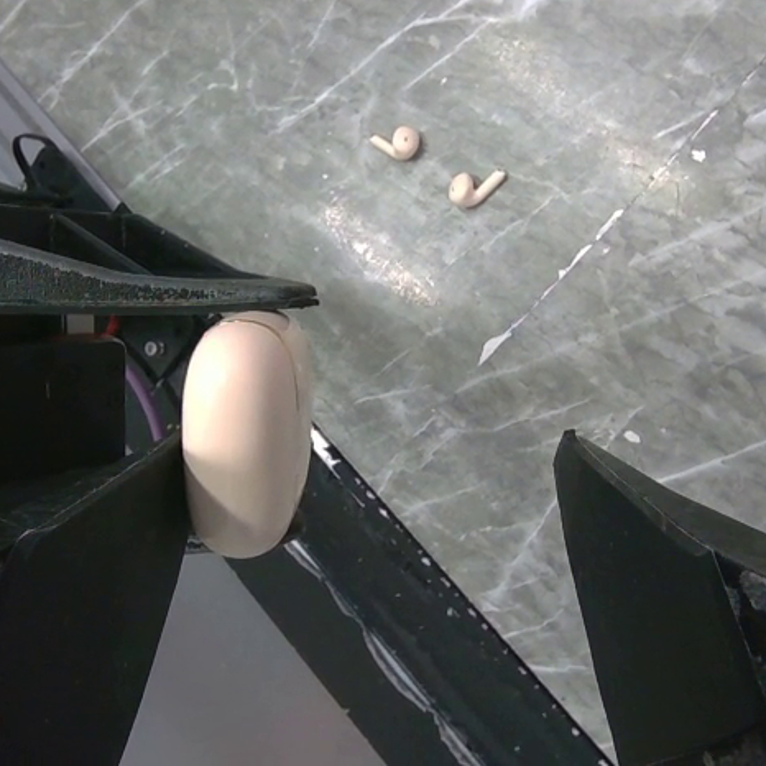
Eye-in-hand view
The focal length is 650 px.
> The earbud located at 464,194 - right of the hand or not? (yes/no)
yes
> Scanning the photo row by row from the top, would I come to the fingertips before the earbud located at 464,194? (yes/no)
no
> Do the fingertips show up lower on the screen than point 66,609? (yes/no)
no
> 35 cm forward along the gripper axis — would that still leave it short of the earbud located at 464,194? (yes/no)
no
